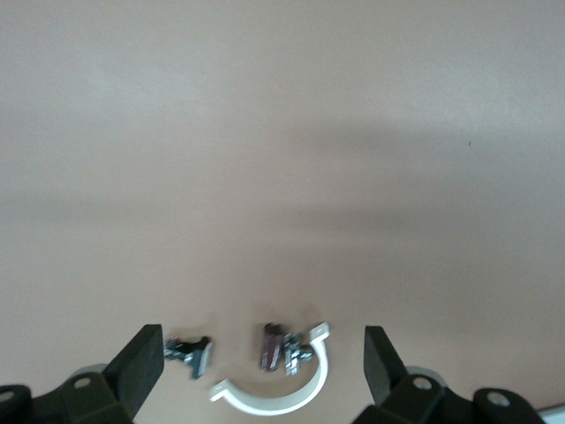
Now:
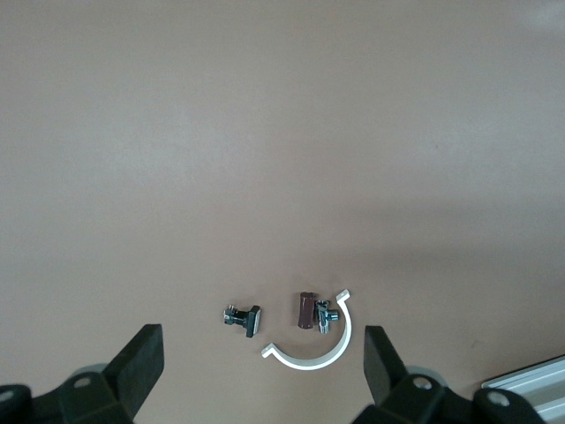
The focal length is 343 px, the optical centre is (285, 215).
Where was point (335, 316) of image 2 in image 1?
[306, 355]
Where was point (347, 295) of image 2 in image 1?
[325, 332]
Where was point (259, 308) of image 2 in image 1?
[209, 340]
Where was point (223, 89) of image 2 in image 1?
[159, 31]
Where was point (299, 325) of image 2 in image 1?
[261, 361]
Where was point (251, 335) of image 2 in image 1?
[197, 374]
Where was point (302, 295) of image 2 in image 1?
[266, 327]
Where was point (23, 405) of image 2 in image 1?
on the gripper
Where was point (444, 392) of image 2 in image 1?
on the gripper
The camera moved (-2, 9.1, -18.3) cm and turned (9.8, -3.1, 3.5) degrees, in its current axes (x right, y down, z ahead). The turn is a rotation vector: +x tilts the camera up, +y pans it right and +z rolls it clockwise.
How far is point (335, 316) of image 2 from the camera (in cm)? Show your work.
Same point in image 1: (306, 355)
Lens distortion: small
Without the rotation = (306, 355) rotated by (-9.8, 3.1, -3.5) degrees = (339, 428)
Disparity in y = 428 - 316 = 112 px
Pixels from centre = 428 - 215 = 213 px
Depth = (focal length * move down - pixels from centre * move ahead) / disparity = (343 * 9.1 - 213 * (-18.3)) / 112 = (3121.3 - (-3897.9)) / 112 = 7019.2 / 112 = 62.7 cm
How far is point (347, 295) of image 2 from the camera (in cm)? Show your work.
Same point in image 1: (325, 332)
Lens distortion: small
Without the rotation = (325, 332) rotated by (-9.8, 3.1, -3.5) degrees = (357, 400)
Disparity in y = 400 - 295 = 105 px
Pixels from centre = 400 - 215 = 185 px
Depth = (focal length * move down - pixels from centre * move ahead) / disparity = (343 * 9.1 - 185 * (-18.3)) / 105 = (3121.3 - (-3385.5)) / 105 = 6506.8 / 105 = 62.0 cm
